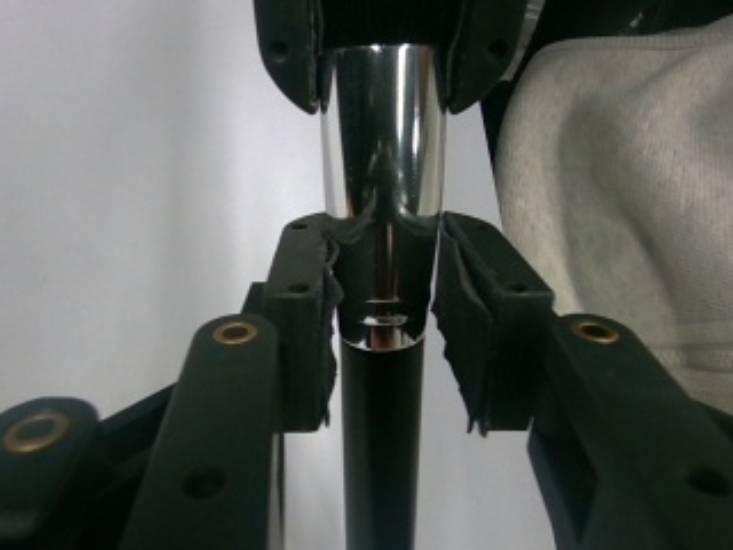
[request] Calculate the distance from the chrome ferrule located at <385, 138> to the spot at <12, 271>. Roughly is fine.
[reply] 139 millimetres.
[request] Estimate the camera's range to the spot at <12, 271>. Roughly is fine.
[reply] 153 millimetres.
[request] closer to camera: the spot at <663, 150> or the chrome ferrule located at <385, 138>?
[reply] The chrome ferrule located at <385, 138>.
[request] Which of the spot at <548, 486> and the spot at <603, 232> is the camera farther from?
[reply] The spot at <603, 232>.
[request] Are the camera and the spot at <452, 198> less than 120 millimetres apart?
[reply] No.
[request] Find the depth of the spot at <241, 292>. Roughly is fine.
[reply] 172 millimetres.
